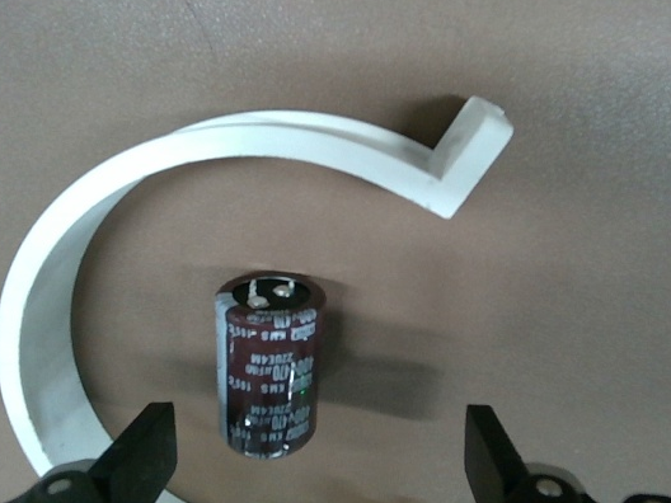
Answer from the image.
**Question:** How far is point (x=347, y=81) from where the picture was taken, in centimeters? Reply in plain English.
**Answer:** Close to 13cm.

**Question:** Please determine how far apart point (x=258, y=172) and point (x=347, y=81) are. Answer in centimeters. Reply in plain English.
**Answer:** It comes to 3cm.

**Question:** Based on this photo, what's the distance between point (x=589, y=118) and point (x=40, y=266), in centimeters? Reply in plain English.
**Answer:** I get 15cm.

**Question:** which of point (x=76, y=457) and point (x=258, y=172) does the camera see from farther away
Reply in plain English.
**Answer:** Point (x=76, y=457) is the more distant one.

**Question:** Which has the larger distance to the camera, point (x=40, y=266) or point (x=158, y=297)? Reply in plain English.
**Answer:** Point (x=158, y=297), it's more distant.

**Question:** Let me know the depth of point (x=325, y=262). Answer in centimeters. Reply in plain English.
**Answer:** Point (x=325, y=262) sits about 15cm away.

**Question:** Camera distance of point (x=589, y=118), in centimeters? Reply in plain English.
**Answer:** It's roughly 13cm from the lens.

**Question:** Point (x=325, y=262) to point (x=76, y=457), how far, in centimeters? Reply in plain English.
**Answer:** About 10cm apart.

